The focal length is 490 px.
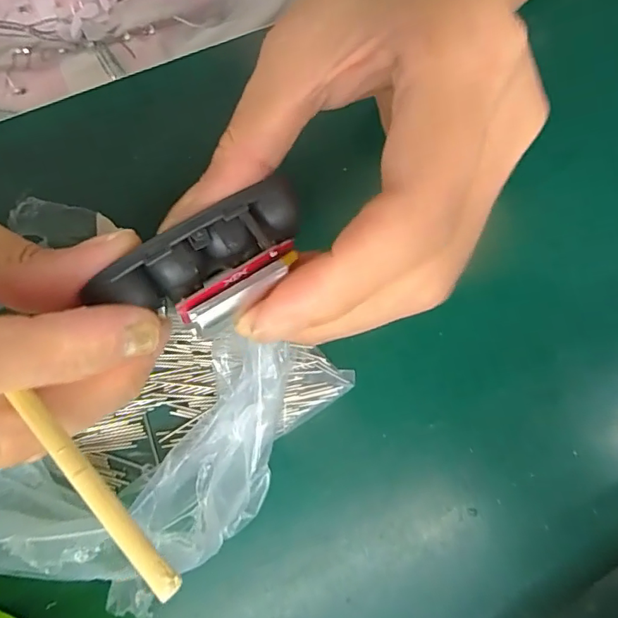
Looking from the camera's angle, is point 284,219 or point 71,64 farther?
point 71,64

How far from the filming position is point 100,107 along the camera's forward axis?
0.235 metres

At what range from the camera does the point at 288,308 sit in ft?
0.342

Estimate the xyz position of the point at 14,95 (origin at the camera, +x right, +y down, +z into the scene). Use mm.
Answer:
(-158, -114, 251)

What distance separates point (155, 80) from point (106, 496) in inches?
8.32

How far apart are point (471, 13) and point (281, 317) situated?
0.074 metres

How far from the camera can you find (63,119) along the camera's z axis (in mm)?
229

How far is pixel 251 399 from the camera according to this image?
15.2cm

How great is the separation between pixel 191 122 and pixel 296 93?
14.0 centimetres

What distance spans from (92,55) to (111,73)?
0.051 feet

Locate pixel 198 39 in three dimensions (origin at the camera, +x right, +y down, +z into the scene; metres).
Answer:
(-0.072, -0.174, 0.307)

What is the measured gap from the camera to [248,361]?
0.506 ft

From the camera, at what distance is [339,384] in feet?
0.619

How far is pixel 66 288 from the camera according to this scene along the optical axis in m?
0.119

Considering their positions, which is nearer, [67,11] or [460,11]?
[460,11]

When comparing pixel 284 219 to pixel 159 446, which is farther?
pixel 159 446

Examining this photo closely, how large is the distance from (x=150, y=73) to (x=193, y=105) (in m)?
0.026

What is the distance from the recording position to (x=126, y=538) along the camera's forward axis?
0.318 ft

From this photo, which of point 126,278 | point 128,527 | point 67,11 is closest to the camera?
point 128,527

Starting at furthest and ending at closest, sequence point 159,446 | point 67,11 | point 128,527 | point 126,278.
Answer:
point 67,11 > point 159,446 > point 126,278 > point 128,527

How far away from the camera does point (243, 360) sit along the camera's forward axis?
0.154m

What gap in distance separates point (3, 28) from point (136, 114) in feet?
0.209

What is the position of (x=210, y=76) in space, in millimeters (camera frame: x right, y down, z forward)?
(-50, -119, 243)
